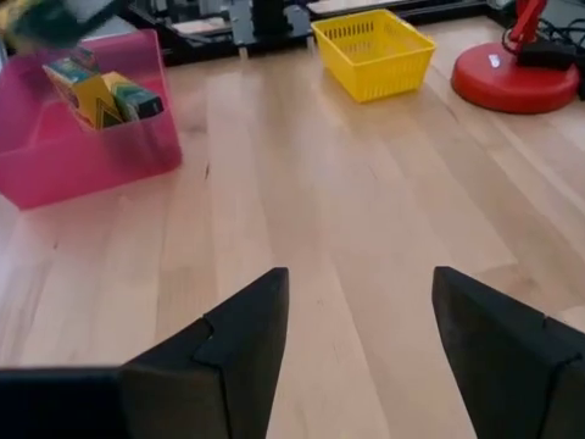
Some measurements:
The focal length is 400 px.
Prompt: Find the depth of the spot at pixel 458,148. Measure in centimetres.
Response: It's about 39.9 cm away.

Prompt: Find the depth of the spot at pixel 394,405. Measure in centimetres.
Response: It's about 23.4 cm away.

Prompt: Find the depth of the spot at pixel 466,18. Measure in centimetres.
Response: It's about 63.0 cm away.

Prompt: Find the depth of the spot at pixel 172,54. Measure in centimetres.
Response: It's about 61.1 cm away.

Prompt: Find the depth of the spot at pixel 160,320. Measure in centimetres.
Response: It's about 30.0 cm away.

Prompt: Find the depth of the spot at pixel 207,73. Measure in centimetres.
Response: It's about 58.6 cm away.

